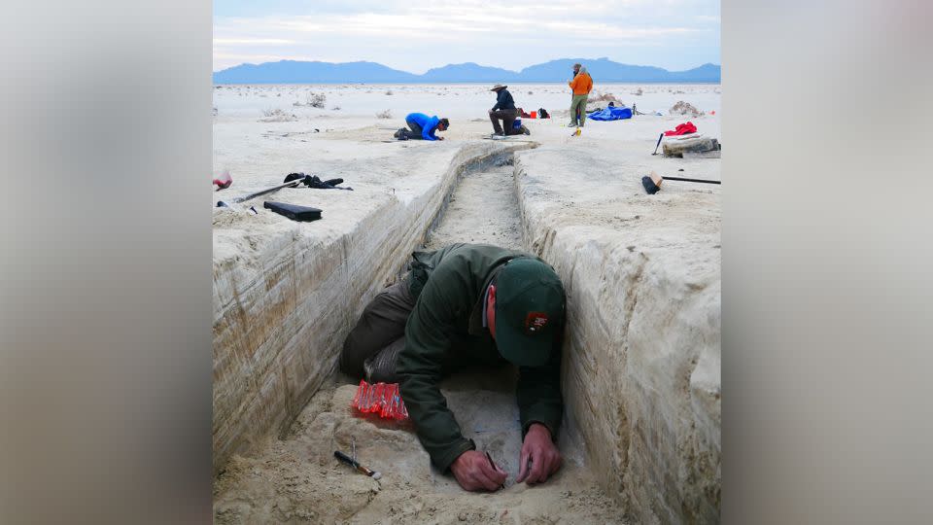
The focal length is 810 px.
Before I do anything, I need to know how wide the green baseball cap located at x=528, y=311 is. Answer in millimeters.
155 millimeters.
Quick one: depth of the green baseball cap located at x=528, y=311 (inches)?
72.8 inches.
